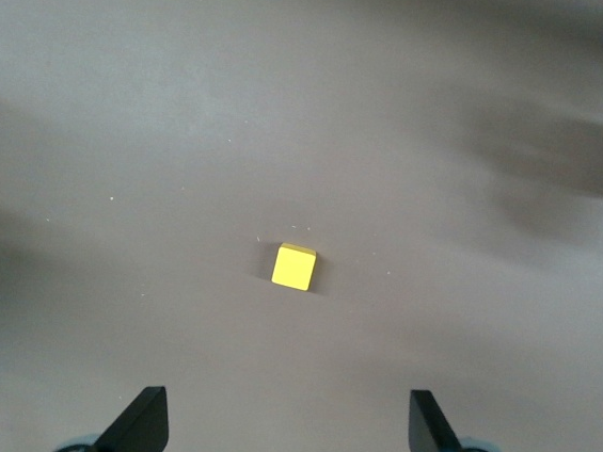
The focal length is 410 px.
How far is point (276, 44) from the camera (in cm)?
56.2
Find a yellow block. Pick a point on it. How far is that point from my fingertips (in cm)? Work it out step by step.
Where the fingertips would meet: at (292, 400), depth ~ 16.4 cm
Yellow block: at (294, 267), depth ~ 55.4 cm
Ahead = object depth - fingertip depth = 55.4 - 16.4 = 39.0 cm
Right of the fingertips ~ -2.4 cm
Down from the fingertips ~ -3.7 cm
Total distance = sqrt(ahead**2 + right**2 + down**2) = sqrt(39.0**2 + (-2.4)**2 + (-3.7)**2) = 39.2 cm
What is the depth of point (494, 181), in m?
0.58
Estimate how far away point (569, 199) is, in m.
0.58
